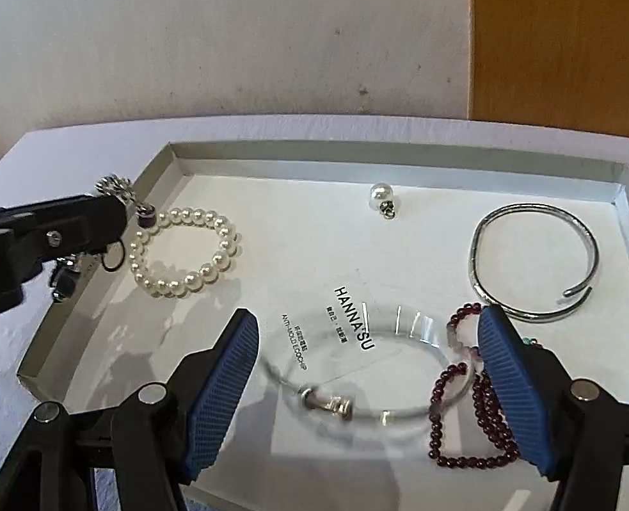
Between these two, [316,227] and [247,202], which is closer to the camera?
[316,227]

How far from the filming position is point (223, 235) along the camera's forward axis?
22.3cm

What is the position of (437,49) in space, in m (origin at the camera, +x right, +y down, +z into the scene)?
(0.083, -0.143, 0.238)

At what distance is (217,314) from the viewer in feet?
0.64

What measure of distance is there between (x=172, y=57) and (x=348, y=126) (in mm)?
186

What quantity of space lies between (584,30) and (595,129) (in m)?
0.08

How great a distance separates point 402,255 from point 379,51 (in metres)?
0.16

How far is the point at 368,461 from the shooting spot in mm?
137

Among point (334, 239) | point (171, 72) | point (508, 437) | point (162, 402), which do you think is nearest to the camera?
point (162, 402)

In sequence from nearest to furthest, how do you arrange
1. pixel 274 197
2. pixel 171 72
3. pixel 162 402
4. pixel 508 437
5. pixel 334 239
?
pixel 162 402 → pixel 508 437 → pixel 334 239 → pixel 274 197 → pixel 171 72

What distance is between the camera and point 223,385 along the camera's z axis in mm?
93

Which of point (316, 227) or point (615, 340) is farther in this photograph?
point (316, 227)

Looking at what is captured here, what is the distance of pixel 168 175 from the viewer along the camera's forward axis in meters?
0.26

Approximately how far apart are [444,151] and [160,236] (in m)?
0.18

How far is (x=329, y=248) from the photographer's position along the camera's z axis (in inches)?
8.10

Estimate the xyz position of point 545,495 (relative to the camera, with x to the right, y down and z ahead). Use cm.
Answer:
(8.1, 9.4, 10.8)

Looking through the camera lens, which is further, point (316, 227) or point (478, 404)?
point (316, 227)

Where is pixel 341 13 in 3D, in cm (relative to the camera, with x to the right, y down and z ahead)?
(1.5, -16.9, 23.9)

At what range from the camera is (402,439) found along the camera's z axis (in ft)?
0.46

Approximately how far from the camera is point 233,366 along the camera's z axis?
10.1 cm

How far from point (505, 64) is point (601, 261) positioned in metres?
0.14

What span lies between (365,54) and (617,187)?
0.20 meters

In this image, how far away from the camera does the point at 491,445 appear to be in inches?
4.98
